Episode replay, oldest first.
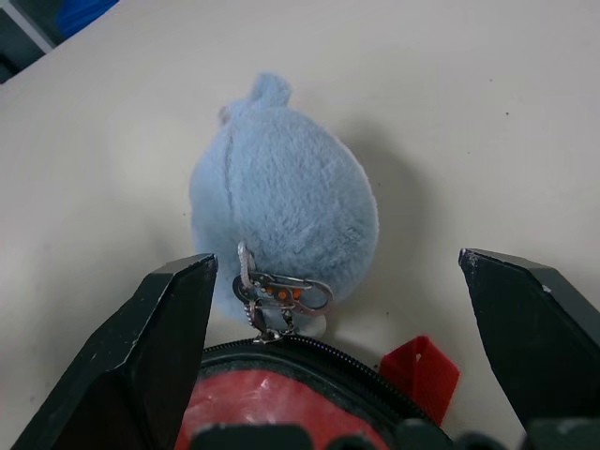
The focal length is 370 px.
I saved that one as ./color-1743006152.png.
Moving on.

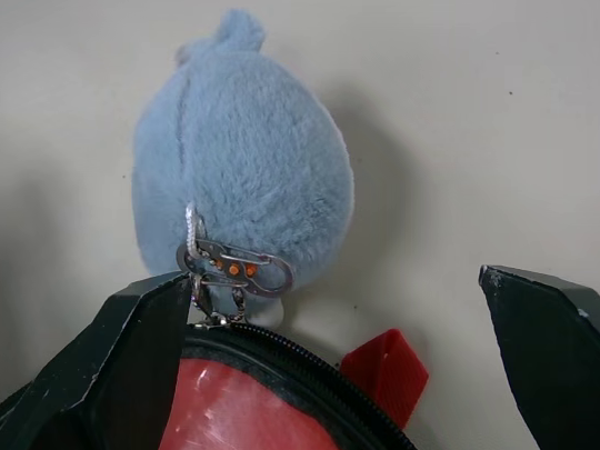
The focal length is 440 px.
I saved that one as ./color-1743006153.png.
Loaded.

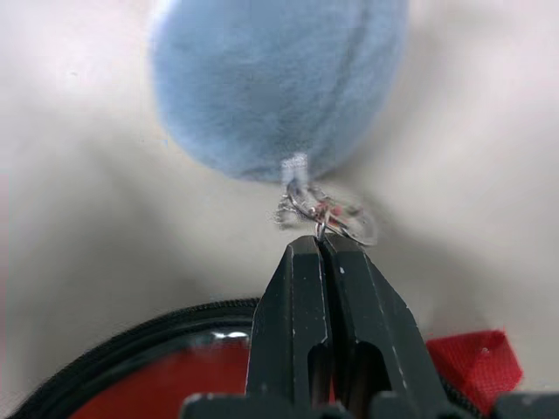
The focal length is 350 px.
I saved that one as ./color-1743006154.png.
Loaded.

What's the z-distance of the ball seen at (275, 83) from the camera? The ball seen at (275, 83) appears at a camera distance of 85mm.
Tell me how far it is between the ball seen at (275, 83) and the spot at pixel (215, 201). Between the ball seen at (275, 83) and the spot at pixel (215, 201), the distance is 47mm.
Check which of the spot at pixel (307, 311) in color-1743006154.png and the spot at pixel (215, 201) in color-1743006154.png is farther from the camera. Of the spot at pixel (307, 311) in color-1743006154.png and the spot at pixel (215, 201) in color-1743006154.png, the one sitting further away is the spot at pixel (215, 201) in color-1743006154.png.
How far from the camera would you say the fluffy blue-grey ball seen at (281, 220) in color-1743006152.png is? The camera depth at the fluffy blue-grey ball seen at (281, 220) in color-1743006152.png is 111mm.
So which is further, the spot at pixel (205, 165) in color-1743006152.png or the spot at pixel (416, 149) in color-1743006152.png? Of the pair the spot at pixel (205, 165) in color-1743006152.png and the spot at pixel (416, 149) in color-1743006152.png, the one farther out is the spot at pixel (416, 149) in color-1743006152.png.
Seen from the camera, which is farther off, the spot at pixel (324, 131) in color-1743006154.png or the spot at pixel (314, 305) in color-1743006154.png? Comparing the spot at pixel (324, 131) in color-1743006154.png with the spot at pixel (314, 305) in color-1743006154.png, the object at greater depth is the spot at pixel (324, 131) in color-1743006154.png.
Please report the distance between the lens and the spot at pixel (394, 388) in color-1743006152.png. From where the picture was taken, the spot at pixel (394, 388) in color-1743006152.png is about 120mm away.
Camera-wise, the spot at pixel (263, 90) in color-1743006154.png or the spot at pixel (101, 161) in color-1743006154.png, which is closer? Looking at the spot at pixel (263, 90) in color-1743006154.png and the spot at pixel (101, 161) in color-1743006154.png, the camera sits closer to the spot at pixel (263, 90) in color-1743006154.png.
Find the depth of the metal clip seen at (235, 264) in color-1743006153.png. Judging by eye, the metal clip seen at (235, 264) in color-1743006153.png is 117mm from the camera.
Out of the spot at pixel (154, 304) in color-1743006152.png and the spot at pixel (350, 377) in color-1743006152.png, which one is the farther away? When the spot at pixel (154, 304) in color-1743006152.png and the spot at pixel (350, 377) in color-1743006152.png are compared by camera distance, the farther is the spot at pixel (350, 377) in color-1743006152.png.
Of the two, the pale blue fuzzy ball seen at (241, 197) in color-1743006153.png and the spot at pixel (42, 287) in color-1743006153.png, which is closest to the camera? Between the spot at pixel (42, 287) in color-1743006153.png and the pale blue fuzzy ball seen at (241, 197) in color-1743006153.png, the nearer to the camera turns out to be the pale blue fuzzy ball seen at (241, 197) in color-1743006153.png.
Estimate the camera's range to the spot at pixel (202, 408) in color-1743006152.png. From the lens, the spot at pixel (202, 408) in color-1743006152.png is about 133mm away.
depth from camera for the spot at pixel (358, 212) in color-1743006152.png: Relative to the camera, the spot at pixel (358, 212) in color-1743006152.png sits at a depth of 118mm.
